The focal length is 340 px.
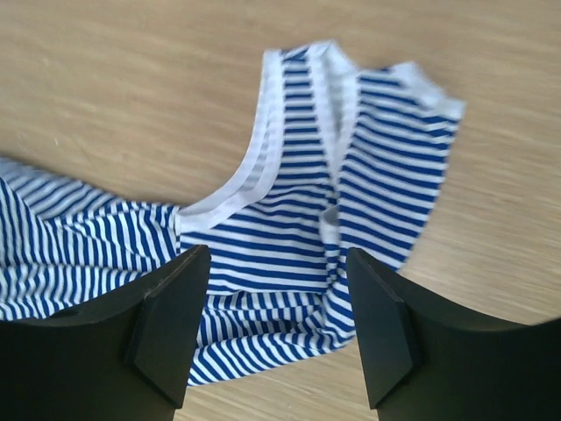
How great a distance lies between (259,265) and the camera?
26.0 centimetres

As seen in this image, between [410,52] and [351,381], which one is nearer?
[410,52]

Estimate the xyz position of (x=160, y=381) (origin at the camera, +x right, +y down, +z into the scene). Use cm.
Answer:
(-3.3, 4.7, 9.3)

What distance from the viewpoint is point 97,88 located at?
29.3cm

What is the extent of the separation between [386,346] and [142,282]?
7.0 cm

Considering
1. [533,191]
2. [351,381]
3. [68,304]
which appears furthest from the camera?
[68,304]

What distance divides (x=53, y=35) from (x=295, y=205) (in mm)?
257

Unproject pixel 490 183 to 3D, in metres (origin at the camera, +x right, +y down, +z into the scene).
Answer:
(0.156, -0.020, 0.254)

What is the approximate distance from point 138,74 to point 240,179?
0.409ft

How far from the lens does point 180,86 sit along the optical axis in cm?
28.2

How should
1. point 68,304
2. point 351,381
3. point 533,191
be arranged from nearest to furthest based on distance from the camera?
1. point 533,191
2. point 351,381
3. point 68,304

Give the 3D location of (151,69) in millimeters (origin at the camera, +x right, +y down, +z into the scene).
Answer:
(-109, -117, 284)

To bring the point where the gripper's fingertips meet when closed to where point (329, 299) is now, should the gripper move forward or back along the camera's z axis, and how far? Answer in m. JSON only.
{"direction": "forward", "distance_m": 0.102}

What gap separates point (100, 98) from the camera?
294mm

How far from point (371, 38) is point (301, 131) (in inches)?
3.39

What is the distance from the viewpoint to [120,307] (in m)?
0.08

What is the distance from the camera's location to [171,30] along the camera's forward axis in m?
0.28

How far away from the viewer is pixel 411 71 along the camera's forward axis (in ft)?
0.81

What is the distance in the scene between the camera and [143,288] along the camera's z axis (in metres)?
0.09

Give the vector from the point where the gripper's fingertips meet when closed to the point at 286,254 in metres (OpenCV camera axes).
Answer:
(0.006, 0.015, 0.109)

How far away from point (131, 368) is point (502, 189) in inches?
10.65

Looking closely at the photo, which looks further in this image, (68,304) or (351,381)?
(68,304)

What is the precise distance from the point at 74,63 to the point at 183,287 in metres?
0.28

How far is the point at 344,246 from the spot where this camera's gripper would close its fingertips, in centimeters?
10.6

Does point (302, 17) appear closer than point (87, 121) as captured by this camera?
Yes

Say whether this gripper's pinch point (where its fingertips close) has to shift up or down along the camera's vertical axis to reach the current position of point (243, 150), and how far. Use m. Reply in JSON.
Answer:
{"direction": "up", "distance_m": 0.067}

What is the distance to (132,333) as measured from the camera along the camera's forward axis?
0.250ft
